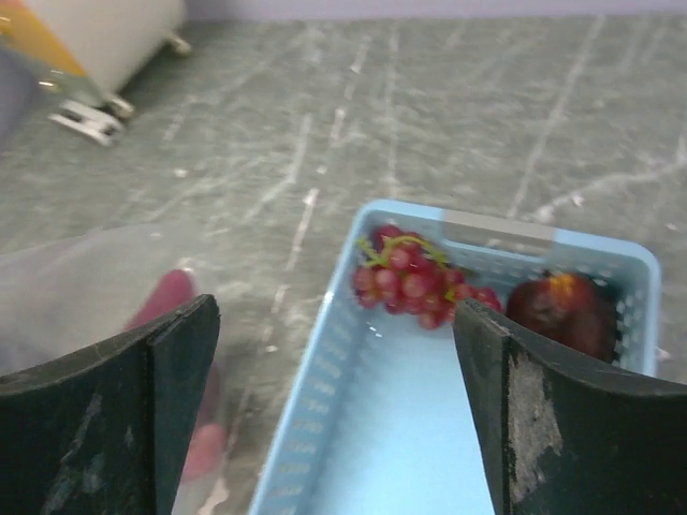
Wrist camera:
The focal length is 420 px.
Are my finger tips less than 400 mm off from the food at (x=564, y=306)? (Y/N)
Y
